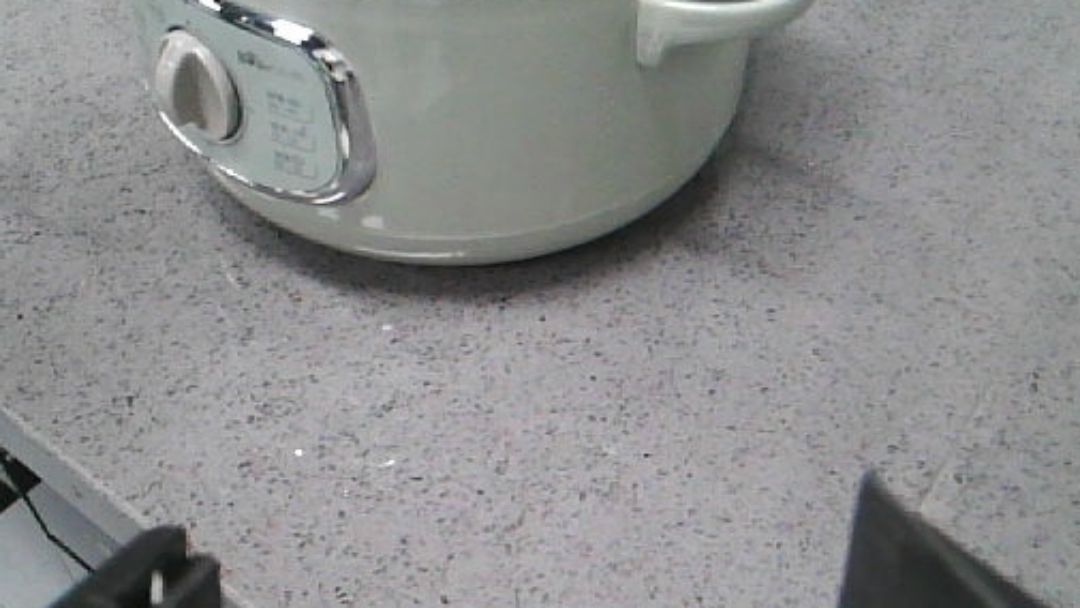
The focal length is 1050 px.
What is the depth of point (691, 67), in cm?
36.8
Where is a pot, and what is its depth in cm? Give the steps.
Location: (448, 116)
Edges: (142, 39), (747, 39)
Apparent size = 747 - 142 = 605 px
Actual size ~ 21.2 cm
Distance from the camera = focal length * actual size / apparent size = 1050 * 21.2 / 605 = 36.8 cm
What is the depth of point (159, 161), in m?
0.468
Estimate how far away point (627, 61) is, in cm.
34.7
